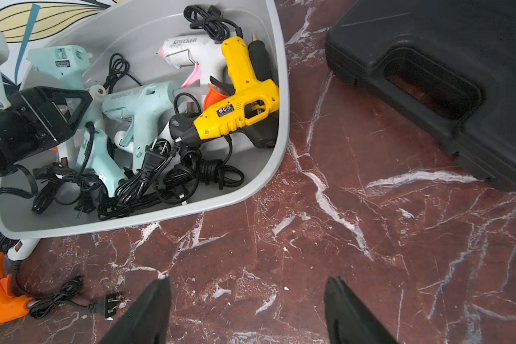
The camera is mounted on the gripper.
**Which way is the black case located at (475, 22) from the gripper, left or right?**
right

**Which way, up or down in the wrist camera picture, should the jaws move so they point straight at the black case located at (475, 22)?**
up

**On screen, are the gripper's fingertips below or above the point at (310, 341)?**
above

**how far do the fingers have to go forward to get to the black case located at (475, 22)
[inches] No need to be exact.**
roughly 8 inches

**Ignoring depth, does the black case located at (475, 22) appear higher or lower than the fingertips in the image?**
higher

